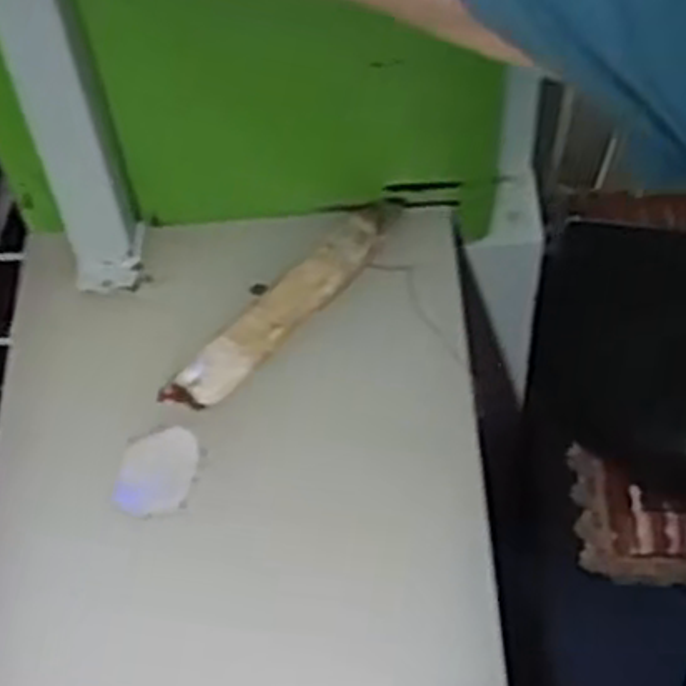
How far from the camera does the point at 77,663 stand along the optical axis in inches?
20.63

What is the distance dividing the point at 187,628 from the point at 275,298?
18.2cm

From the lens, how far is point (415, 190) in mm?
672

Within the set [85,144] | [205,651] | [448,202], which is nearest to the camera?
[205,651]

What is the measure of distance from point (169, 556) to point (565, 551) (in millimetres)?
347

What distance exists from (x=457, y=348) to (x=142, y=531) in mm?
184

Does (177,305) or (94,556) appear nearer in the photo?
(94,556)

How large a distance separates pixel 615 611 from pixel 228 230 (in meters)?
0.318

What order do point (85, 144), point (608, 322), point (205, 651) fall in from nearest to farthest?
point (205, 651) → point (85, 144) → point (608, 322)

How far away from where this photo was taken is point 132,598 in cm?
54.0

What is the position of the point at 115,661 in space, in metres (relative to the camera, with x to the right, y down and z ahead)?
(-0.099, 0.139, 0.526)

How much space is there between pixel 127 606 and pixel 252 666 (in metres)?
0.062

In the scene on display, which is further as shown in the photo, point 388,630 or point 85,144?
point 85,144

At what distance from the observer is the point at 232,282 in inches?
26.03

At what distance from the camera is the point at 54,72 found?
574mm

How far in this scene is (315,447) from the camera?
0.596m

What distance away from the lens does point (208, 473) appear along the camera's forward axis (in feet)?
1.908

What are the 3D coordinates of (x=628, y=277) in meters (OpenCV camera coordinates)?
(0.212, -0.049, 0.907)

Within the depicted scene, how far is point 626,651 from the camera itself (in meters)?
0.694

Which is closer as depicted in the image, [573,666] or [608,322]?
[573,666]

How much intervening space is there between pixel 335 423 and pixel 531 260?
0.606 ft

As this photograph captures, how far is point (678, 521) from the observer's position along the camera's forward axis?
0.804 metres

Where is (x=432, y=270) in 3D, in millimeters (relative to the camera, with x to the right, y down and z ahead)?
(47, -38, 651)
